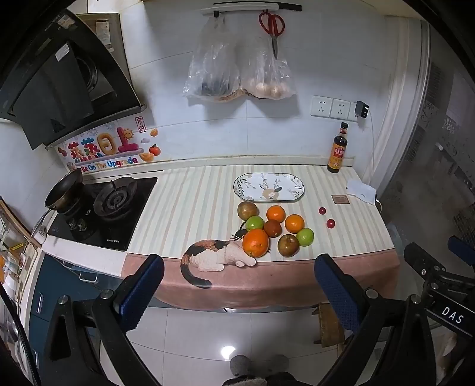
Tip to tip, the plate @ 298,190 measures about 27.6 cm.
